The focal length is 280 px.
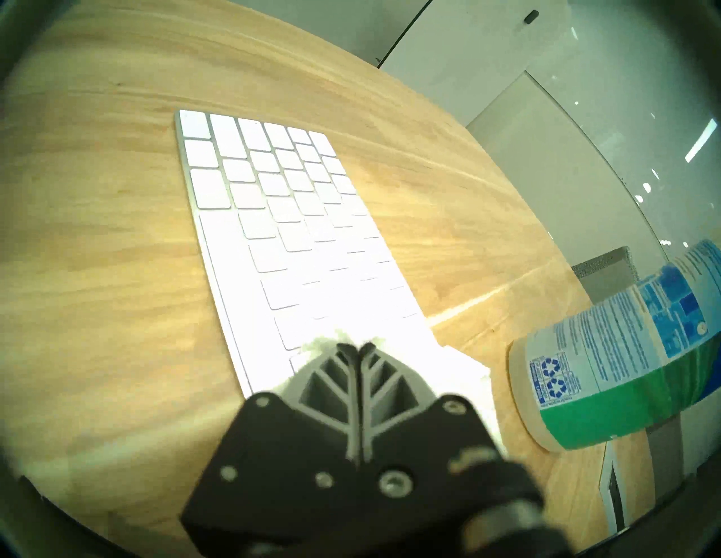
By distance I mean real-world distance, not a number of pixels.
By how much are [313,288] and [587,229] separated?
8.552ft

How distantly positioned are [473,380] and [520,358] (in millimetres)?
80

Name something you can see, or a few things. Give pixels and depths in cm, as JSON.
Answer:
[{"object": "wipe", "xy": [460, 373], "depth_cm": 16.1}, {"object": "keyboard", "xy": [274, 219], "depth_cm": 14.5}]

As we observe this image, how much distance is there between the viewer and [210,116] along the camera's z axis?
15.6 centimetres

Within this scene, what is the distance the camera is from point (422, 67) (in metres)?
1.662

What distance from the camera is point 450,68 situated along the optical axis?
1727 mm

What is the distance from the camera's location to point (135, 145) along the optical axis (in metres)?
0.121

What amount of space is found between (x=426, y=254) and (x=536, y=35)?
8.355 ft

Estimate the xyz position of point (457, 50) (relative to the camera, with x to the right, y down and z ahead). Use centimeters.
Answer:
(67.1, -147.9, 160.1)

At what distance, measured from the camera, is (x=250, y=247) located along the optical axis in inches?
5.05

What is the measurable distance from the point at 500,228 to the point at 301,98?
34.0cm

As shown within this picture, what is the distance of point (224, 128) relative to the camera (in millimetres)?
157

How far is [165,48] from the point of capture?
173mm

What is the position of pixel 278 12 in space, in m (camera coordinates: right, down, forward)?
(-0.422, -1.403, 1.226)

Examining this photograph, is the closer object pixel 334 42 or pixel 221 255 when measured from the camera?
pixel 221 255

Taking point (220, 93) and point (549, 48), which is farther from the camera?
point (549, 48)

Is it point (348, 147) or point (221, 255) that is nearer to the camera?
point (221, 255)

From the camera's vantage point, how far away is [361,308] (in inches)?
5.79
